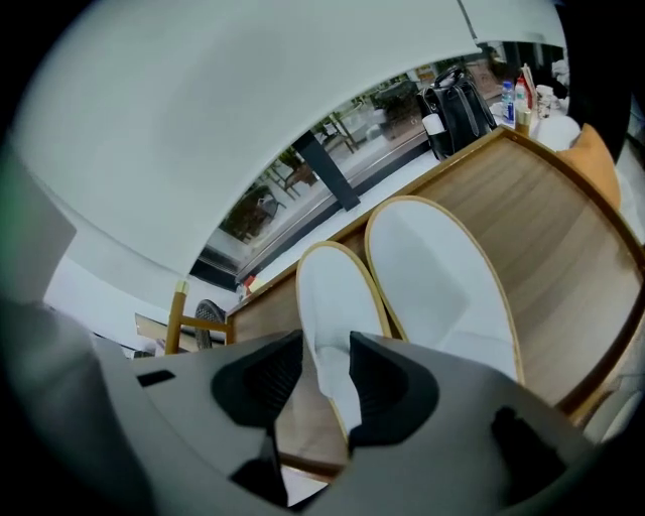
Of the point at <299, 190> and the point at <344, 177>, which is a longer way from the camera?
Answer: In terms of distance to the camera, between the point at <299, 190> and the point at <344, 177> the larger belongs to the point at <299, 190>.
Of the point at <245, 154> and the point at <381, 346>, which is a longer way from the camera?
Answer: In terms of distance to the camera, between the point at <245, 154> and the point at <381, 346> the larger belongs to the point at <245, 154>.
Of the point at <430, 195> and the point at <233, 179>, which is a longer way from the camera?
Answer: In terms of distance to the camera, between the point at <430, 195> and the point at <233, 179> the larger belongs to the point at <233, 179>.
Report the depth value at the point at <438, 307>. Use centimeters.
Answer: The point at <438, 307> has a depth from the camera of 11.9 cm.
